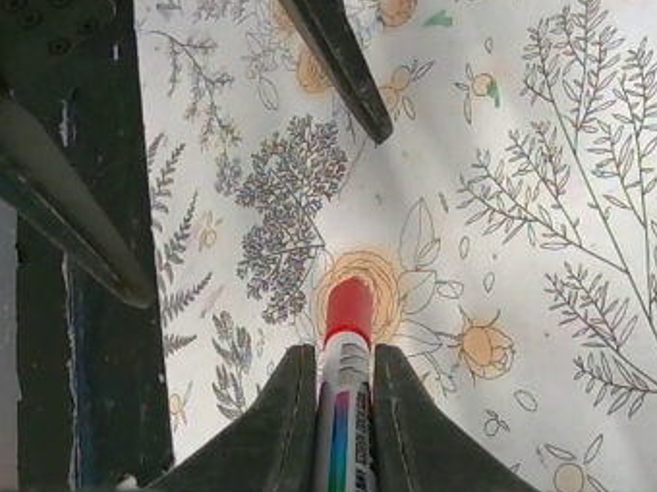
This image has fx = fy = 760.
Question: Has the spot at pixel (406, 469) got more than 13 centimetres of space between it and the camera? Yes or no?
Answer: no

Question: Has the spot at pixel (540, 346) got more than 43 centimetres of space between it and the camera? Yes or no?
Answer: no

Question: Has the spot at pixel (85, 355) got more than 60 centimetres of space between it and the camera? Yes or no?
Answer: no

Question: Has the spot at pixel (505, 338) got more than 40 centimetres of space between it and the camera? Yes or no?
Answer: no

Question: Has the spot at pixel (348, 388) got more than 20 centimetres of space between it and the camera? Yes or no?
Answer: no

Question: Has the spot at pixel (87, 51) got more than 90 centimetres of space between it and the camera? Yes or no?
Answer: no

